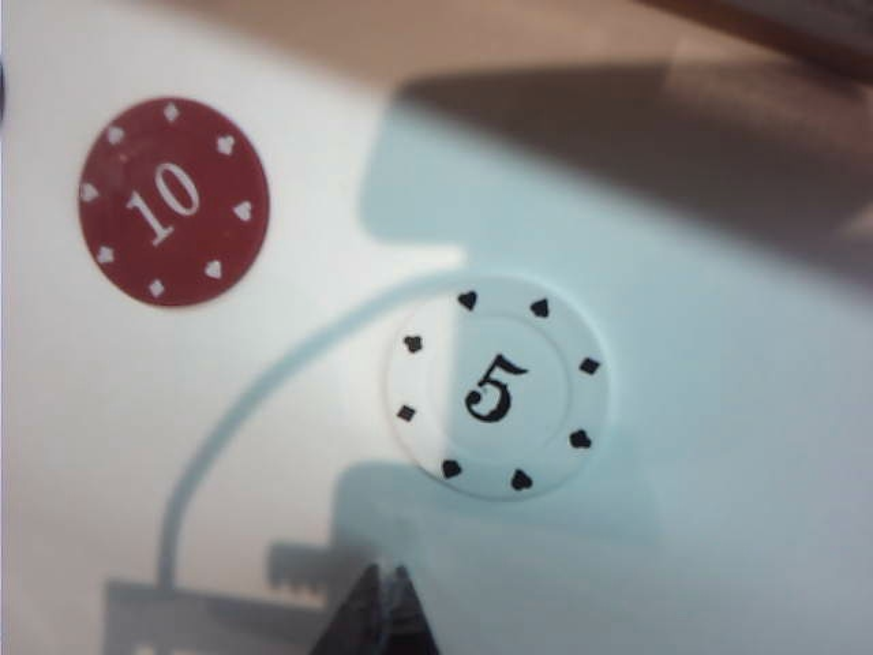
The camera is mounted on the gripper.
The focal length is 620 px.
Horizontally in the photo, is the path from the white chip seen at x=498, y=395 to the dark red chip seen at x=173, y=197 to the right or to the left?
left

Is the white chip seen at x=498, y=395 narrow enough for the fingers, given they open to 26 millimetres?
no

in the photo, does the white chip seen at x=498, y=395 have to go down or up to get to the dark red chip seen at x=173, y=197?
up

